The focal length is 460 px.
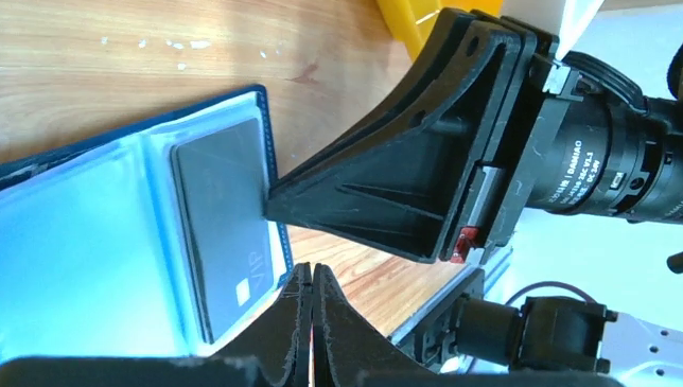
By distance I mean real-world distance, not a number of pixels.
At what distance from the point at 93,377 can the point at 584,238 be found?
77.4cm

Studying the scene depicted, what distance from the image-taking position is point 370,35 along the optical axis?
11.77 inches

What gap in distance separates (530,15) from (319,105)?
0.373 ft

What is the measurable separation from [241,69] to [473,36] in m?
0.098

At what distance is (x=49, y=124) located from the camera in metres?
0.137

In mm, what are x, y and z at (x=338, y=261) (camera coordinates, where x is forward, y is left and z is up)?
(296, 2, -44)

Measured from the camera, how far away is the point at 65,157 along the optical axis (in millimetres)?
139

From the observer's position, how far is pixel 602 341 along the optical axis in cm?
40.7

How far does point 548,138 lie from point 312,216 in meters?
0.102

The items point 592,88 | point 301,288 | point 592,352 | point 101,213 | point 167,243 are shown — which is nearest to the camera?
point 301,288

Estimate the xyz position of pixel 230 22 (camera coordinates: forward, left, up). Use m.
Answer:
(0.197, 0.048, 0.073)

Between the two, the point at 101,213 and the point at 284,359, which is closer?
the point at 284,359

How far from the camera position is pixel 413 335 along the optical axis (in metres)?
0.420

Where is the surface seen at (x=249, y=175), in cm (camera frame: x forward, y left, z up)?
(20.1, 4.1, 0.8)

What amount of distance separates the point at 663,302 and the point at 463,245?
2.024 feet

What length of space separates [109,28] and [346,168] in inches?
4.05

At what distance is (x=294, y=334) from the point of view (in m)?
0.087

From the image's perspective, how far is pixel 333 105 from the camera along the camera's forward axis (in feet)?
0.889

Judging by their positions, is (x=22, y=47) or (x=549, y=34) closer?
(x=22, y=47)

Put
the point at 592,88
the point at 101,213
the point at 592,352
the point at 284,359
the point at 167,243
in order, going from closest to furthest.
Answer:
the point at 284,359
the point at 101,213
the point at 167,243
the point at 592,88
the point at 592,352

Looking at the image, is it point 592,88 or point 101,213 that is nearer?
point 101,213

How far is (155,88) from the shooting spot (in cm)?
16.8

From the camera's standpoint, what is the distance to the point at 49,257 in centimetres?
12.9
